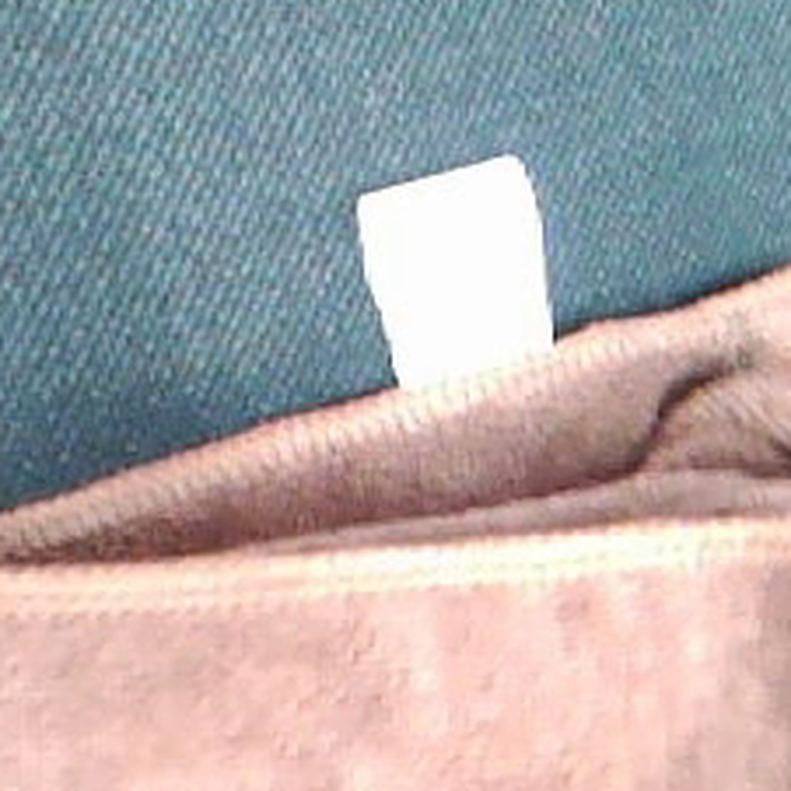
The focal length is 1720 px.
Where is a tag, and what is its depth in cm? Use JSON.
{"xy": [456, 239], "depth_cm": 24.0}
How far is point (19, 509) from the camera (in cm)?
21.7
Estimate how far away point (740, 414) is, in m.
0.259
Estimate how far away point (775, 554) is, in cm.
26.2
